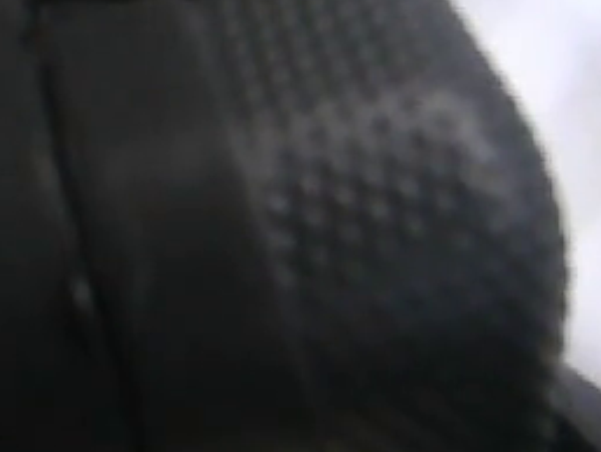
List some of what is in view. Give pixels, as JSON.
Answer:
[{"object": "textured case", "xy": [99, 223]}]

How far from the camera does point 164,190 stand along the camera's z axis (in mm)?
63

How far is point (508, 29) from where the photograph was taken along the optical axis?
45.7 cm

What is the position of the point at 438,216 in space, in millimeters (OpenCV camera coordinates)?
(8, -1, 67)

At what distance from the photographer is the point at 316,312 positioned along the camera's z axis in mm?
66

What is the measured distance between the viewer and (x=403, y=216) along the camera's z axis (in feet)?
0.219

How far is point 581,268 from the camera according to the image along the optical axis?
1.554 ft

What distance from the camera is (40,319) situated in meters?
0.062

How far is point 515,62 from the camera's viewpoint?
1.510 ft

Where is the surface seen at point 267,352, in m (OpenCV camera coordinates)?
(-0.002, 0.007, 0.065)

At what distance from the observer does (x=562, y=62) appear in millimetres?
452
